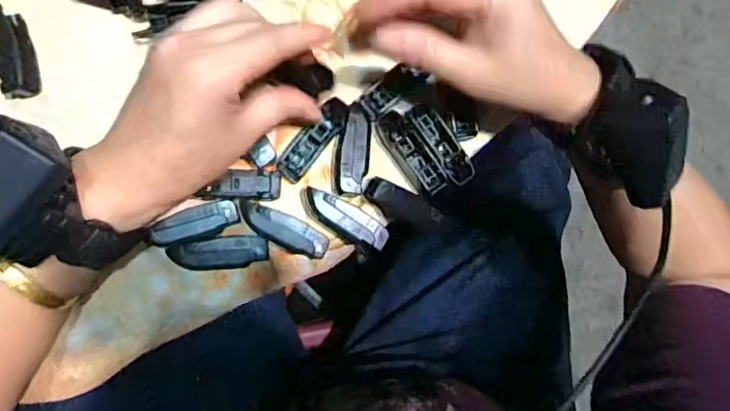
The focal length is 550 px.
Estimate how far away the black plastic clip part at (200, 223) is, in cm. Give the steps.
Opposite edges: (149, 237), (238, 211)
Real span ≈ 5.2 cm
Span in pixels = √((238 - 149)² + (237 - 211)²) = 93 px
Depth = focal length · real span / span in pixels = 550 · 5.2 / 93 = 30.8 cm
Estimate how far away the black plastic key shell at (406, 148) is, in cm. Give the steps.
Opposite edges: (385, 114), (438, 191)
Real span ≈ 5.7 cm
Span in pixels = √((438 - 385)² + (191 - 114)²) = 93 px
Depth = focal length · real span / span in pixels = 550 · 5.7 / 93 = 33.7 cm
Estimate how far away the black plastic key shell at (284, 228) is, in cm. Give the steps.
Opposite edges: (239, 206), (327, 250)
Real span ≈ 5.7 cm
Span in pixels = √((327 - 239)² + (250 - 206)²) = 98 px
Depth = focal length · real span / span in pixels = 550 · 5.7 / 98 = 32.0 cm
